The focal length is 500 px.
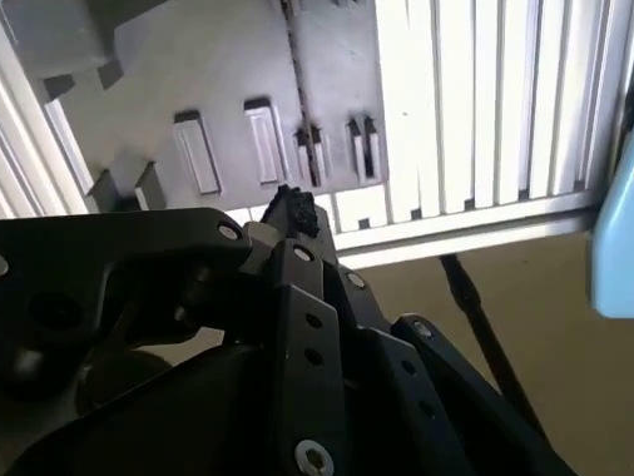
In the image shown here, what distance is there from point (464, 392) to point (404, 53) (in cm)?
26.2

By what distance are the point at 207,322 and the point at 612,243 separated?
335 millimetres

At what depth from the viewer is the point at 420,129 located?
0.345 m

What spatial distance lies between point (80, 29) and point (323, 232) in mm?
110

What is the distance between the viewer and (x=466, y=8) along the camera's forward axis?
0.306 m

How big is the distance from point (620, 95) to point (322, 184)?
20.6cm

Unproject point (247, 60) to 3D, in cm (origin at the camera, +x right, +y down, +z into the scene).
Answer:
(-4.3, -11.0, 30.4)

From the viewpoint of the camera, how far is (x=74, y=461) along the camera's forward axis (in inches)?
2.14

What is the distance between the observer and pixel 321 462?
0.214ft

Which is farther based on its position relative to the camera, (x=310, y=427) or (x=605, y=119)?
(x=605, y=119)

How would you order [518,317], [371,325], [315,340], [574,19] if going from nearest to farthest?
[315,340] → [371,325] → [574,19] → [518,317]

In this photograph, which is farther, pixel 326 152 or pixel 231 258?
pixel 326 152

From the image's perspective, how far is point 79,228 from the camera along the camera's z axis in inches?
3.30

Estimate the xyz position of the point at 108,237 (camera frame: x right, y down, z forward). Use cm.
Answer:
(-3.7, 0.0, 8.6)

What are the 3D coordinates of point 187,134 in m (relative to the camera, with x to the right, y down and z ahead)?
(-0.085, -0.068, 0.319)

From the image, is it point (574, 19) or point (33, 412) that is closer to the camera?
point (33, 412)

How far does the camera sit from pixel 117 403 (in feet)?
0.212

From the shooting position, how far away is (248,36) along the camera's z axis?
297mm

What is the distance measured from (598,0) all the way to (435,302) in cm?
120.7

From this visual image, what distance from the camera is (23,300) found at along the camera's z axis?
0.216 feet

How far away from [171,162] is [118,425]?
0.295 metres

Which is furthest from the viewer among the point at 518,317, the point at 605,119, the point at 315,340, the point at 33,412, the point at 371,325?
the point at 518,317

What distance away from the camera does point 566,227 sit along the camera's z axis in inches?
15.41
